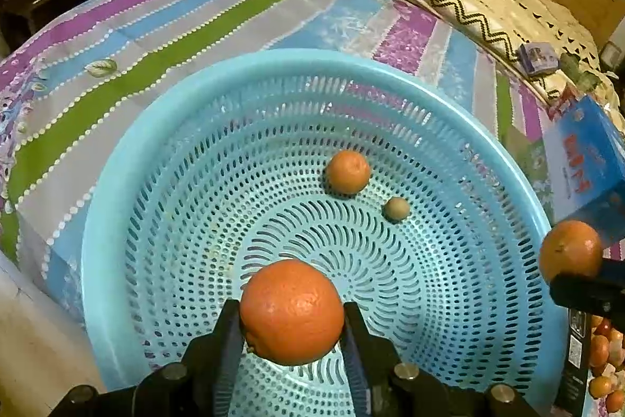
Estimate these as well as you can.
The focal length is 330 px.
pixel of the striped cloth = column 137, row 50
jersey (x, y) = Jersey not found
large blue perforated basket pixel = column 127, row 257
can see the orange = 1
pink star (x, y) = Not visible
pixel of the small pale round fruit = column 396, row 210
